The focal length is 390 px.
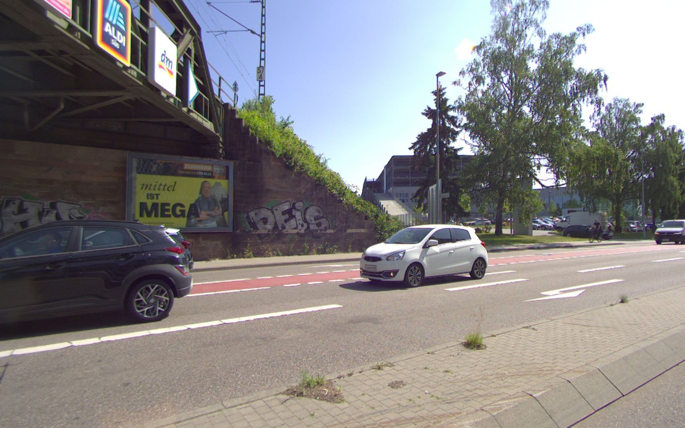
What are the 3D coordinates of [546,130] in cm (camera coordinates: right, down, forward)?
(1569, -620, 2994)

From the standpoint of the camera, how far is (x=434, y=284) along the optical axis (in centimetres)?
930

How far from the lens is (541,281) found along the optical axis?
9.47 meters

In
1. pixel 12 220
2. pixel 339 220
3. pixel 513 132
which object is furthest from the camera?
pixel 513 132

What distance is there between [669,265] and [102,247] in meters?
15.8

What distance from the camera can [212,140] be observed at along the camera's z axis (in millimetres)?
16560

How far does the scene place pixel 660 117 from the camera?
138 ft

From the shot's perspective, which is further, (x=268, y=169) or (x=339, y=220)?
(x=339, y=220)

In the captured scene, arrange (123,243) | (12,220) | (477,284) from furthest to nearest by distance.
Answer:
(12,220)
(477,284)
(123,243)

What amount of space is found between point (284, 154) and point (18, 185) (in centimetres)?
963

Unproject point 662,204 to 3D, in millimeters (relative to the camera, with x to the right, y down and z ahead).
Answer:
(39065, -1058, 47544)

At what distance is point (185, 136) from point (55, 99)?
181 inches

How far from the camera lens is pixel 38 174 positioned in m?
12.7

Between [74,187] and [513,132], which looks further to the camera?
[513,132]

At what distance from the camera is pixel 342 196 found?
63.8 ft

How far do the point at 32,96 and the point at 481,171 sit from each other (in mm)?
31595

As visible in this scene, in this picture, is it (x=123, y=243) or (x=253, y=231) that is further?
(x=253, y=231)

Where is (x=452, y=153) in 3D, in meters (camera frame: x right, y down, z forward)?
(10.19, -5.38, 35.94)

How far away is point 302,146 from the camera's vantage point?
19.5m

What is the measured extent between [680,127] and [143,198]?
55.2m

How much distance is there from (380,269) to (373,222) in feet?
39.2

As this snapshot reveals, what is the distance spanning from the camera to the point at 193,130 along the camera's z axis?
55.1 feet

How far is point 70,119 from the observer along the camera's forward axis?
45.8 feet
